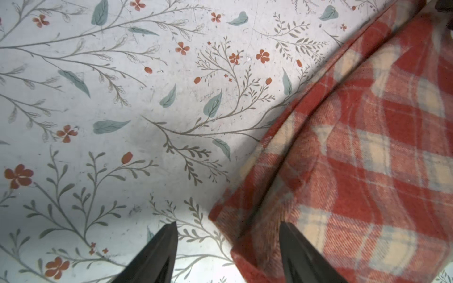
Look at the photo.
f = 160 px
Query: Should you shift left or right to be lined up with the plaid @ (346,171)?
Result: Right
Query: Along the gripper's axis, how far is the plaid @ (346,171) ahead of the jaws?
Result: 67mm
